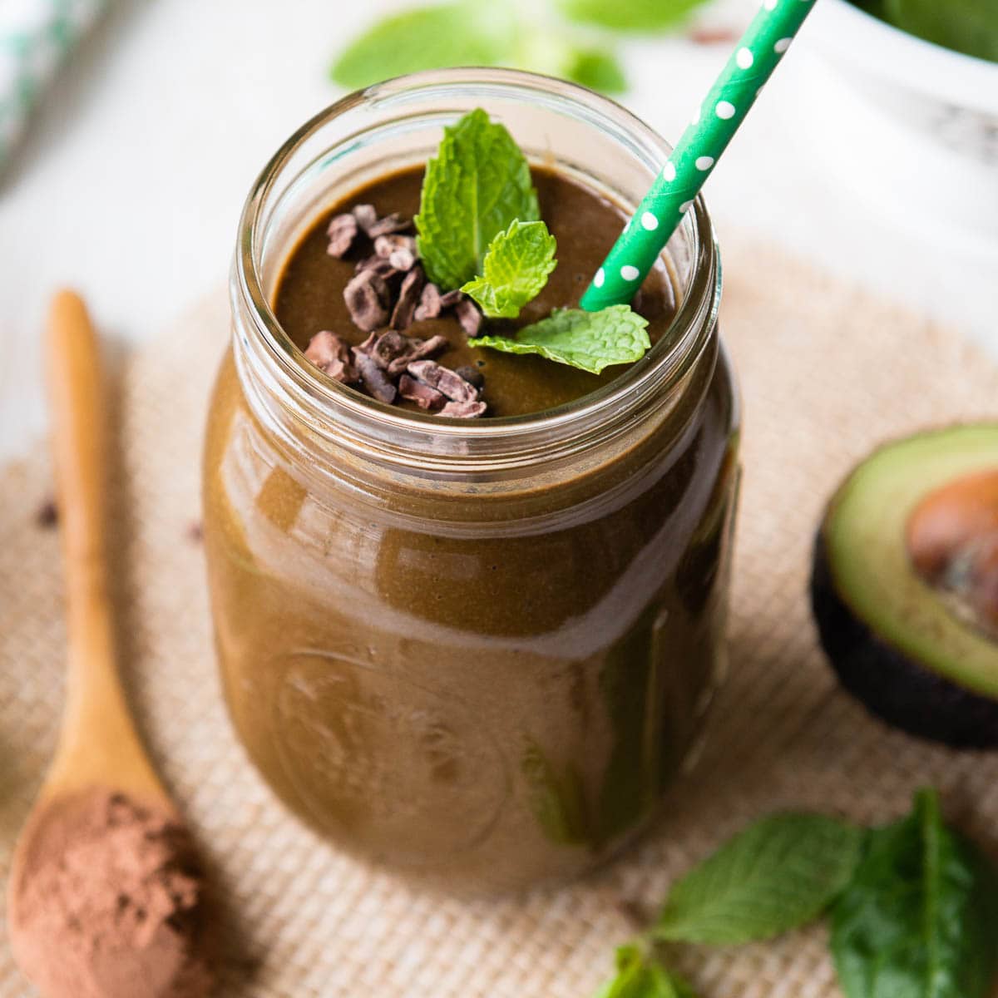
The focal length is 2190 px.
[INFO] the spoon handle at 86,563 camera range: 427 mm
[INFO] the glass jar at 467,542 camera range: 313 mm
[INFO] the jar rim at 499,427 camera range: 296 mm
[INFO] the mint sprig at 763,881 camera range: 394 mm
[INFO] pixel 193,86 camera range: 535 mm
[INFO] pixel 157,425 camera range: 451 mm
